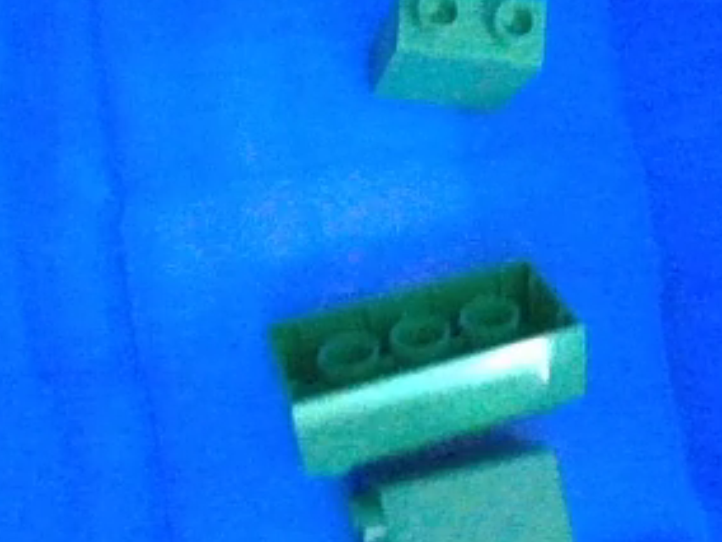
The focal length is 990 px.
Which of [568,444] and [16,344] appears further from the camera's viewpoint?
[568,444]

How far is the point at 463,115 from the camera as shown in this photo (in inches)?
9.52

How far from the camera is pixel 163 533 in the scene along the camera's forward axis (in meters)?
0.223

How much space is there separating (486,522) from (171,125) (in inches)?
4.48

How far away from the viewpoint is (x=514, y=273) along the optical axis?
0.227m

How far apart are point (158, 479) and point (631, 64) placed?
150 millimetres

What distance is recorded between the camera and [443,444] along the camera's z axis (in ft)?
0.732

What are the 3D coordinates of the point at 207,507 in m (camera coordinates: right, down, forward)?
(-0.035, 0.054, 0.226)

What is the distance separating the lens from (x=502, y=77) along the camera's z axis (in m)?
0.215

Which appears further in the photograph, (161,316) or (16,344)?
(161,316)

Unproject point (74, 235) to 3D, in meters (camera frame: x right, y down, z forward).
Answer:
(-0.062, -0.008, 0.222)

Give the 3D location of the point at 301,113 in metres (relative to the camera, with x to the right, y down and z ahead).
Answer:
(-0.014, -0.037, 0.237)

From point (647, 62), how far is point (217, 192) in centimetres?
10.7

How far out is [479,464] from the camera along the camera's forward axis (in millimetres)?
205

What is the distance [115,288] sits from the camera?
22.5 cm

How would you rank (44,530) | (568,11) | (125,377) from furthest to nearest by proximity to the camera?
1. (568,11)
2. (125,377)
3. (44,530)

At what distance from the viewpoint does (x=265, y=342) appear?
0.231 metres

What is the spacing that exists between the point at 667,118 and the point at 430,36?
6.4 cm

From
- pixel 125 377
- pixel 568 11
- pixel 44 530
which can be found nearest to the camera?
pixel 44 530

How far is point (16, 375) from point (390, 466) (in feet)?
0.271

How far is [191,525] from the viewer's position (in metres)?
0.225

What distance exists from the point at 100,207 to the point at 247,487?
2.80 inches
